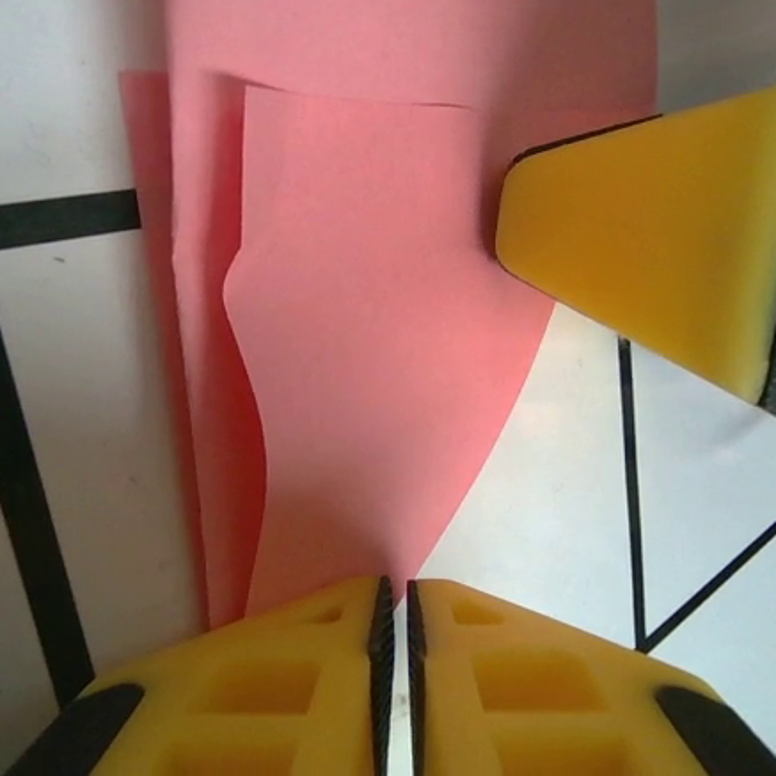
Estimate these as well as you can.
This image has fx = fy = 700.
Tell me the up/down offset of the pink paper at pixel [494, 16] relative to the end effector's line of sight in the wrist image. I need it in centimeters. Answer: up 7.1 cm
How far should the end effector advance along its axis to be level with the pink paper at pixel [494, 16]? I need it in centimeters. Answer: 4.1 cm
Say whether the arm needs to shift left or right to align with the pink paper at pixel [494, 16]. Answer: right
